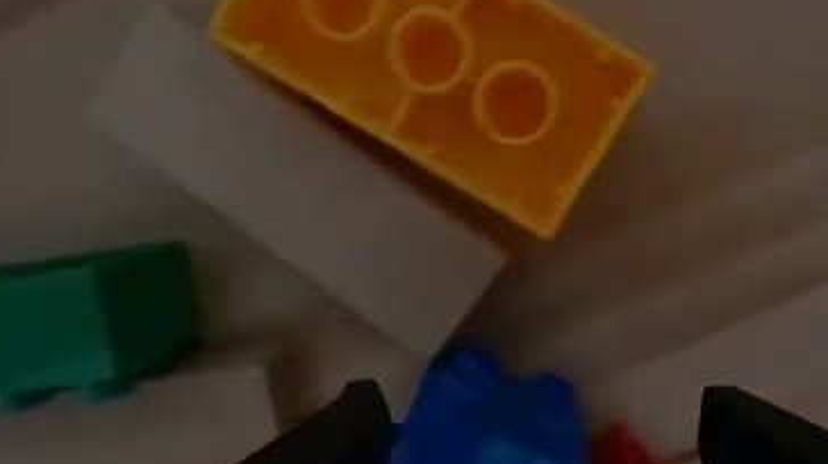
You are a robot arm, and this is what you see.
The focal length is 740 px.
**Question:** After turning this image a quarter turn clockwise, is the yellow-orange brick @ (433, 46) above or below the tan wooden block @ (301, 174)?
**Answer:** below

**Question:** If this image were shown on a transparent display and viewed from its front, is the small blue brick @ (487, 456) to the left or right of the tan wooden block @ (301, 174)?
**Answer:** right

